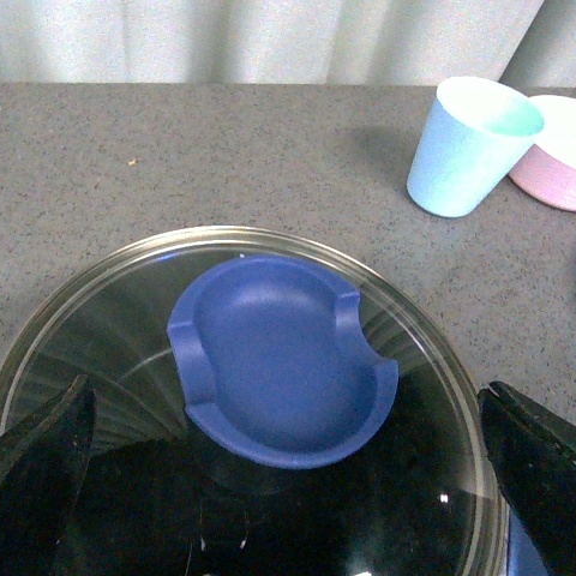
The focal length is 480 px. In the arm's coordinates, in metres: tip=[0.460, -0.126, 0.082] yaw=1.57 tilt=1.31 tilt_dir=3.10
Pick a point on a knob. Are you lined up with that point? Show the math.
Knob: pixel (276, 359)
Where the gripper would land if lowered vertically: (268, 428)
Offset right in the picture ≈ 0.003 m
Offset up in the picture ≈ 0.020 m
Picture right, in the arm's axes = (cos(yaw), sin(yaw)) = (cos(1.57), sin(1.57)) = (0.001, 1.000)
Picture up, in the arm's axes = (-sin(yaw), cos(yaw)) = (-1.000, 0.001)
Move = offset right × picture right + offset up × picture up = 0.003 × (0.001, 1.000) + 0.020 × (-1.000, 0.001) = (-0.020, 0.003) m
Target = tip + move = (0.460, -0.126) + (-0.020, 0.003) = (0.440, -0.123) m
Length of the move = √((-0.020)² + 0.003²) = 0.02022 m
Lined up (within 0.02 m)? 0.02022 ≥ 0.02, so no
